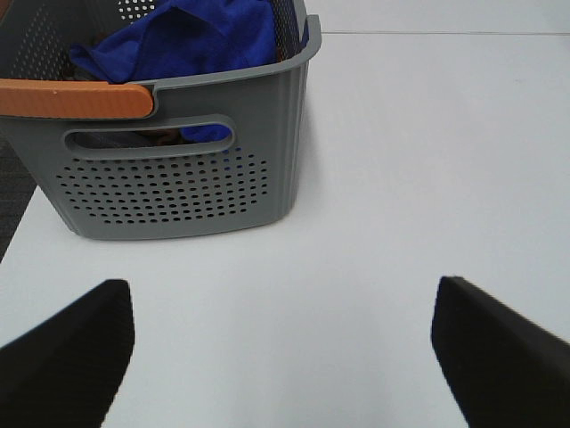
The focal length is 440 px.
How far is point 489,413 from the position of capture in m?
0.09

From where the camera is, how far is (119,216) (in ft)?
1.27

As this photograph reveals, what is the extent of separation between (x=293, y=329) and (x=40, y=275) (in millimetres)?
238

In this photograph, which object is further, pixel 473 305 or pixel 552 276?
pixel 552 276

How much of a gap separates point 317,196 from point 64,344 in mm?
397

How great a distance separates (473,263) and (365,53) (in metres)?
0.37

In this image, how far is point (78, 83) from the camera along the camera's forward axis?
27.8cm

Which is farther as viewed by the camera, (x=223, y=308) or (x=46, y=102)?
(x=223, y=308)

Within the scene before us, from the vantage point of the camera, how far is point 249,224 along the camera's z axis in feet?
1.40

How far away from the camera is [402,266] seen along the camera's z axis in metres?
0.41

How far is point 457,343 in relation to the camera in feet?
0.35

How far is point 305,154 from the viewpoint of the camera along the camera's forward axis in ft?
1.69

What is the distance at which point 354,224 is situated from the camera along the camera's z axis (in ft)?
1.47

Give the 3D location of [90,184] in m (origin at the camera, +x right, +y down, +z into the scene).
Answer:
(-0.154, -0.008, 0.353)

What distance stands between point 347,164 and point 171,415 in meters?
0.31

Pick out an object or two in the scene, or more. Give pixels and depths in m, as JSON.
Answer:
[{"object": "blue towel", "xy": [191, 37], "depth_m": 0.464}, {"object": "grey basket", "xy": [179, 187], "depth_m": 0.364}]

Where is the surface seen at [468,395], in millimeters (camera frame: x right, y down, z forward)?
(43, 47, 103)

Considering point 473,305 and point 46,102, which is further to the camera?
point 46,102
